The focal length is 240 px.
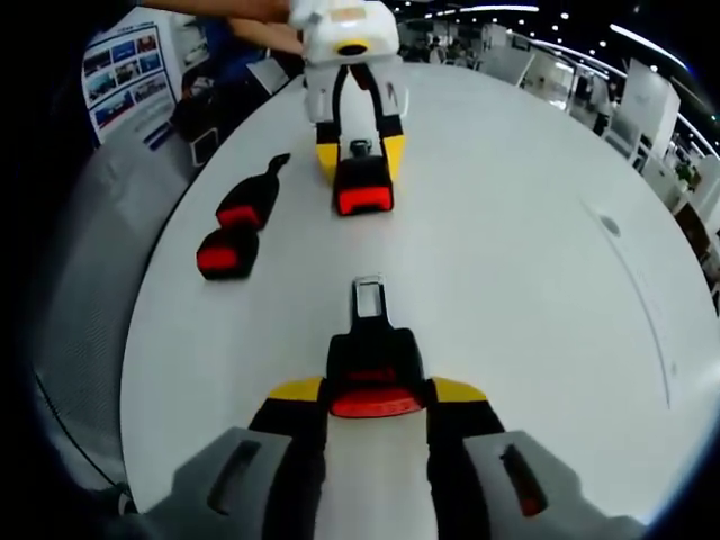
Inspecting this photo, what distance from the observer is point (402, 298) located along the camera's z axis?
161 millimetres

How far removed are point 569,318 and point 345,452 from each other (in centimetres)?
18.7

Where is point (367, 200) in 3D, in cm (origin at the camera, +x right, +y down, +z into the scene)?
(-0.1, -6.3, 19.2)

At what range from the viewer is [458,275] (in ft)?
0.550

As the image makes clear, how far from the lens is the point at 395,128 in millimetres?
190

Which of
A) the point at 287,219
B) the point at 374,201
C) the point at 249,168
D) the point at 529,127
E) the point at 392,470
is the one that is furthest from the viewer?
the point at 529,127

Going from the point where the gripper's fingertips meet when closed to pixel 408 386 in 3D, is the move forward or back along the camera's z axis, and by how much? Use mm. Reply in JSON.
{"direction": "back", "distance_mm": 22}

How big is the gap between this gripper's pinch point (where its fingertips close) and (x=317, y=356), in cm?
4.2

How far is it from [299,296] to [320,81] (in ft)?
0.628

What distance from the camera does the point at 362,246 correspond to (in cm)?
18.9

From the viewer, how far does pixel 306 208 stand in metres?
0.221

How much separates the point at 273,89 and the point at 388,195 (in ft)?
3.458

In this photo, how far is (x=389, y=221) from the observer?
203 mm

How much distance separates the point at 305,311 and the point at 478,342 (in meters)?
0.119

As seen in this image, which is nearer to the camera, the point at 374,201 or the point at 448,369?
the point at 448,369

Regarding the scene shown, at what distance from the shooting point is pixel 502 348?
0.440ft

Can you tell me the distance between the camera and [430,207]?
210mm

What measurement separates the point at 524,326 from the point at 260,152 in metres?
0.415

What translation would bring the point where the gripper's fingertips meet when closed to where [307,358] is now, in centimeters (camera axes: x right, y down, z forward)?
(-4.3, -1.0, 1.7)

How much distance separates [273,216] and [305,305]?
11.1 centimetres

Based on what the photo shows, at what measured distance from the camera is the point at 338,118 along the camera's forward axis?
18.9 cm

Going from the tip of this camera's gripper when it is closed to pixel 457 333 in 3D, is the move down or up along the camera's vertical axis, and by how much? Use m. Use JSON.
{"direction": "up", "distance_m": 0.025}

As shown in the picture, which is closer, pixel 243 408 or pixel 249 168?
pixel 243 408

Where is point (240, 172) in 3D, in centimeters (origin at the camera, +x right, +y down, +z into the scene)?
(-19.0, -15.4, 29.0)

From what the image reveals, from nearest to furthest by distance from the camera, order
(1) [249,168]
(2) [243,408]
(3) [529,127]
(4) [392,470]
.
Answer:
1. (4) [392,470]
2. (2) [243,408]
3. (1) [249,168]
4. (3) [529,127]

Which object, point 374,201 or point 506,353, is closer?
point 506,353

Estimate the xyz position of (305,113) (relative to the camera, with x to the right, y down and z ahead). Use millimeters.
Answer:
(-141, -363, 424)
